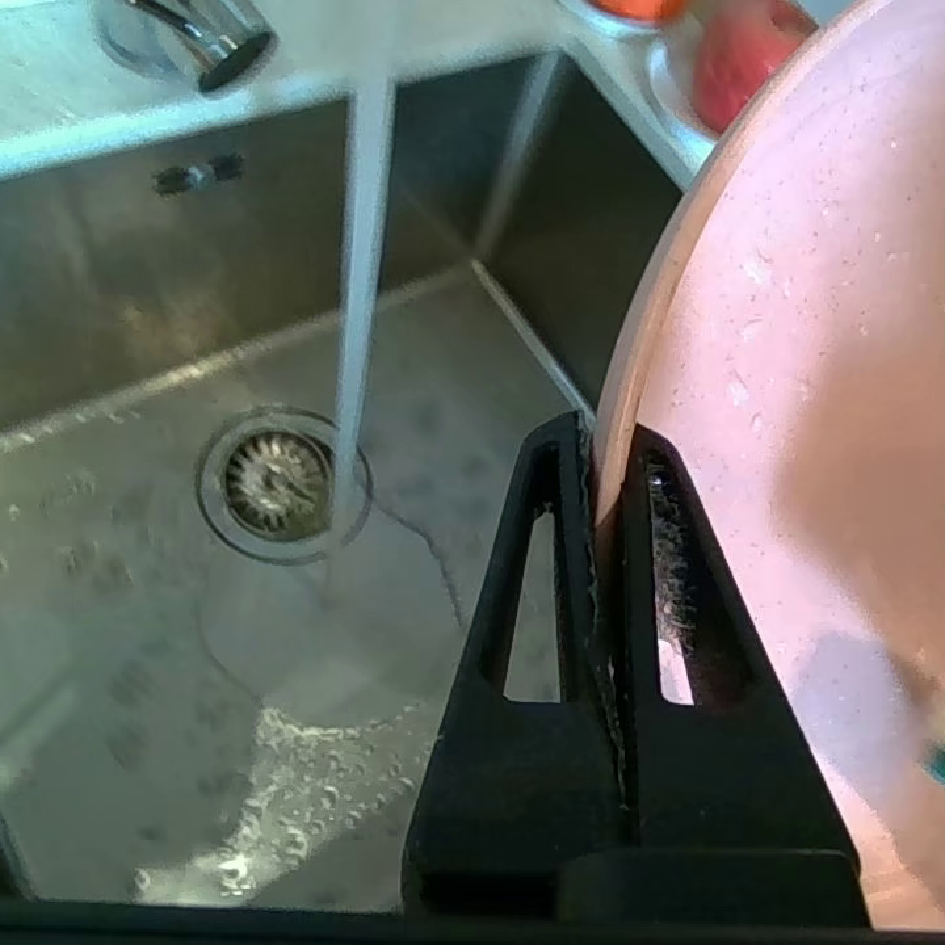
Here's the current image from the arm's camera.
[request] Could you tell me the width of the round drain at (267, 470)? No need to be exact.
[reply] The physical width of the round drain at (267, 470) comes out to 8 cm.
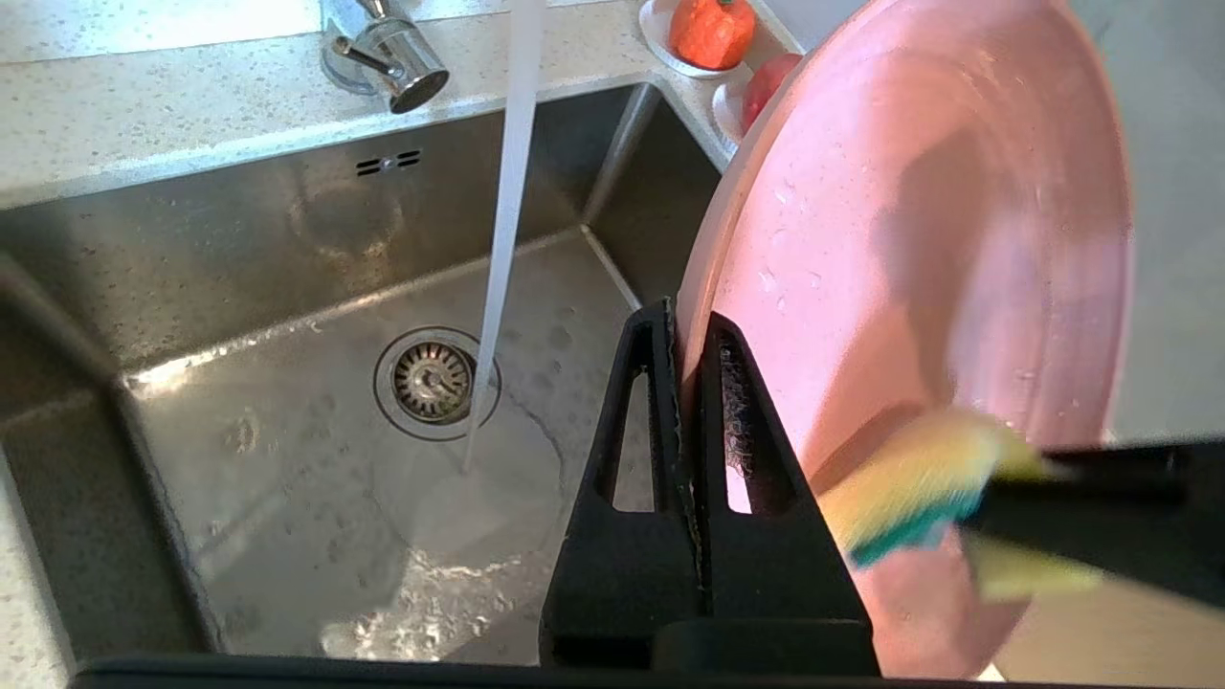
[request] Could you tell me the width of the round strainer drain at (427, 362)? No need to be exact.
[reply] The physical width of the round strainer drain at (427, 362) comes out to 9 cm.
